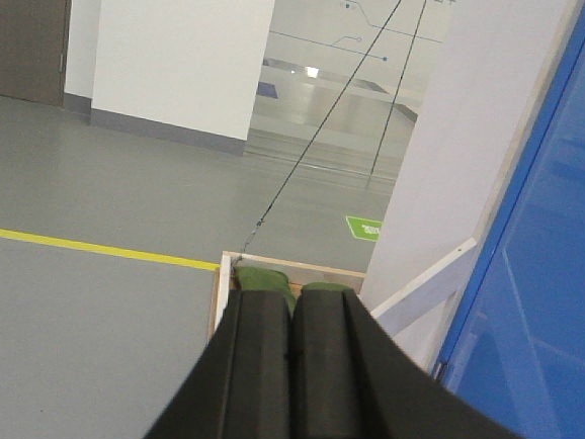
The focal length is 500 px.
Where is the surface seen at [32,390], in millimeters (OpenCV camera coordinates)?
(-614, 405, 1221)

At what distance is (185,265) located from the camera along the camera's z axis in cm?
187.8

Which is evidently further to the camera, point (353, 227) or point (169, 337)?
point (353, 227)

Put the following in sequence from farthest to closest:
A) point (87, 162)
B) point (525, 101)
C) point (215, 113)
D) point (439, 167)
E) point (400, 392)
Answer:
point (215, 113)
point (87, 162)
point (439, 167)
point (525, 101)
point (400, 392)

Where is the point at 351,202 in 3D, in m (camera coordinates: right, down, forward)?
(0.344, -0.099, 2.928)

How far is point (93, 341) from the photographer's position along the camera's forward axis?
4.650ft

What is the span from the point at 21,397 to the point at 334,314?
1324mm

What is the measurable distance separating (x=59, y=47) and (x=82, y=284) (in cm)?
211.2

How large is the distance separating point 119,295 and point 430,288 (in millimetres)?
979

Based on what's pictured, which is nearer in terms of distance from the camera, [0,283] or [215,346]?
[215,346]

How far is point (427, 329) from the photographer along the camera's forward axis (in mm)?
1318

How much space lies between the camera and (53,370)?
129.2 centimetres

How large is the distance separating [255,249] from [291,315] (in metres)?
2.05

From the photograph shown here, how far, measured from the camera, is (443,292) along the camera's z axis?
47.26 inches

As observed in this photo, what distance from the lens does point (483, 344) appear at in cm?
113.2

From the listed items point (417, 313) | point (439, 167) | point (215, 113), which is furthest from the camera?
point (215, 113)

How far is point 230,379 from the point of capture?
8.9 centimetres

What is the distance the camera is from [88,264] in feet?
5.72

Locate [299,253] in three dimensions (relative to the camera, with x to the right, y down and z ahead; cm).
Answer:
(2.8, 14.8, 221.9)

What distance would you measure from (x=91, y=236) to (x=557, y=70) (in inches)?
64.05

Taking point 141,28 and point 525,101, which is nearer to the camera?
point 525,101

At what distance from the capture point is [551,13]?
3.371 ft

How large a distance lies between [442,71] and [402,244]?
21.15 inches
